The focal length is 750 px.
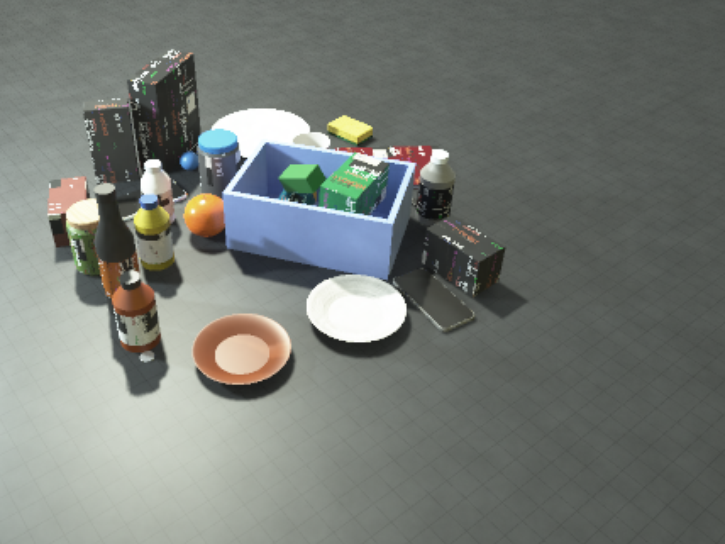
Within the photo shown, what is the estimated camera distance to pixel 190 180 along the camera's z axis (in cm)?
152.3

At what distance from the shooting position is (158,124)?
57.57 inches

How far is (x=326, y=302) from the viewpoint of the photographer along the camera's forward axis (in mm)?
1244

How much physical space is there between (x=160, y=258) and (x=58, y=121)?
2.078 ft

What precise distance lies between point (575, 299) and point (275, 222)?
0.524 m

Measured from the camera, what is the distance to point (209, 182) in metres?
1.440

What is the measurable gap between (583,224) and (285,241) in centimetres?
57.9

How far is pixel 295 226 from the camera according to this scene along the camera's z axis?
1285 mm

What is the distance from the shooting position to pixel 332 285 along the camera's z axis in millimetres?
1267

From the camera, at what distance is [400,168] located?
1385 mm

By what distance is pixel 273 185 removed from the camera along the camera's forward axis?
1.479 metres

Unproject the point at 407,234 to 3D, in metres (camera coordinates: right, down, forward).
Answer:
(0.083, -0.071, 1.414)

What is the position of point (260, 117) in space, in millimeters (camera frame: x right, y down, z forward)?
(-239, -360, 1721)

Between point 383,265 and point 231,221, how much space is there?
0.280 meters

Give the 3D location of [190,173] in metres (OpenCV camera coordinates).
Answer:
(-0.360, -0.206, 1.543)

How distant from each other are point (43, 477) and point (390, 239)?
63.1cm

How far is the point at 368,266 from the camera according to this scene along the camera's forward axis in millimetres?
1301
